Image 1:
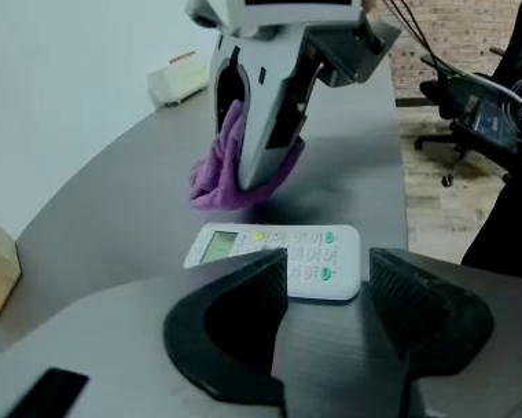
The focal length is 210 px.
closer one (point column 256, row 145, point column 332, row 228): point column 256, row 145
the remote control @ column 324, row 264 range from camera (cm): 13.5
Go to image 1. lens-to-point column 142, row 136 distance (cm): 53.0
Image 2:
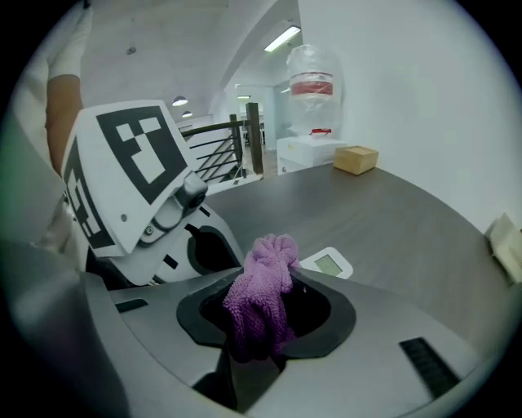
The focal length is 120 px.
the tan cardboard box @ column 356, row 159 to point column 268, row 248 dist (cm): 47.8
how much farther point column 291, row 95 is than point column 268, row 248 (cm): 35.9
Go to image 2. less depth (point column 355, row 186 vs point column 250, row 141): point column 355, row 186
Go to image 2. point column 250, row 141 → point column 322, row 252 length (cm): 208.9
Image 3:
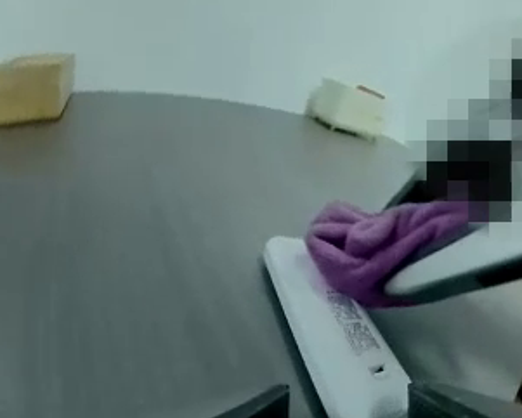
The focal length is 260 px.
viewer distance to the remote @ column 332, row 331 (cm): 11.5
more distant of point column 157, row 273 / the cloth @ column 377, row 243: point column 157, row 273
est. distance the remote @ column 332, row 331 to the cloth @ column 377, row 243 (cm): 5.0
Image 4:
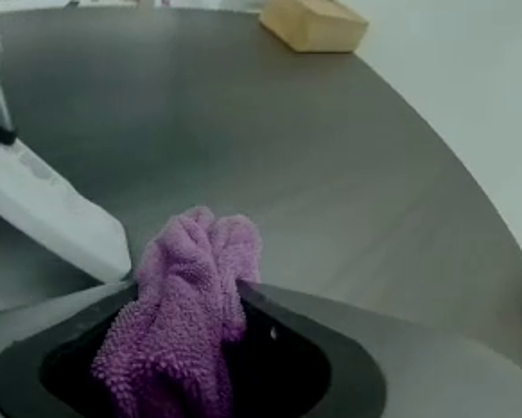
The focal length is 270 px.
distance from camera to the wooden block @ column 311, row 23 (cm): 40.8
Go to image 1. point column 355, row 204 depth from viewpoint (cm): 17.1
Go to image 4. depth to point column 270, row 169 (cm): 26.2
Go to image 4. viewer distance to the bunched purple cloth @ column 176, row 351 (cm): 7.3
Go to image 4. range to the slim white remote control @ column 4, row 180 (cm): 7.8
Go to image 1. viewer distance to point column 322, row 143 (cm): 24.2
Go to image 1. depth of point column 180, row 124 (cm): 48.4
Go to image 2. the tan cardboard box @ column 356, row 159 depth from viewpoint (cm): 37.8
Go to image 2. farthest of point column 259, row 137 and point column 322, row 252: point column 259, row 137
